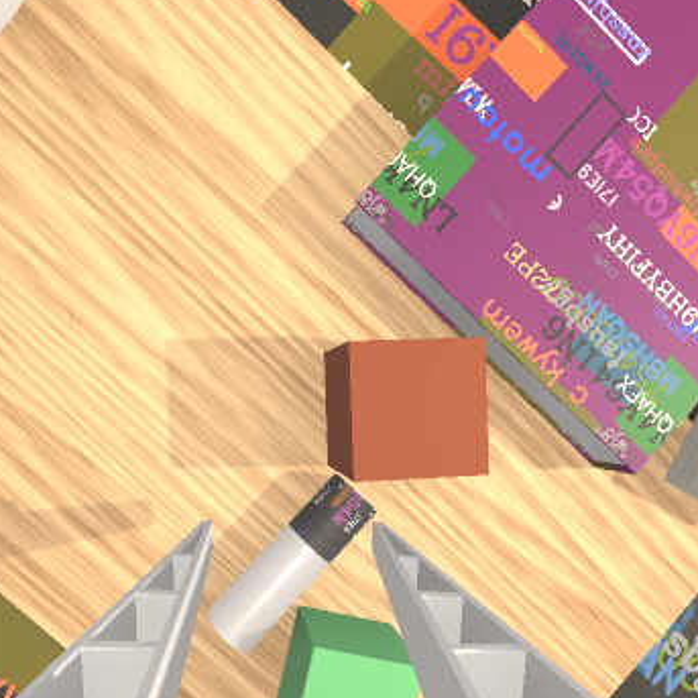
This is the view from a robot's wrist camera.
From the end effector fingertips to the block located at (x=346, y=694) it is 6.0 cm.
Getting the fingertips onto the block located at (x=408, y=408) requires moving 3.7 cm right, 3.6 cm up and 1.5 cm forward.
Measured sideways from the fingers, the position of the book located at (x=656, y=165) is 13.3 cm right.
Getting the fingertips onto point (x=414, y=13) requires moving 4.9 cm right, 18.2 cm up and 8.5 cm forward.
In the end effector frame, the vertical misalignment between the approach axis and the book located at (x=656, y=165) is 11.8 cm up.
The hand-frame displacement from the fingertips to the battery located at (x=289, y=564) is 0.0 cm left, 2.2 cm down and 2.7 cm forward.
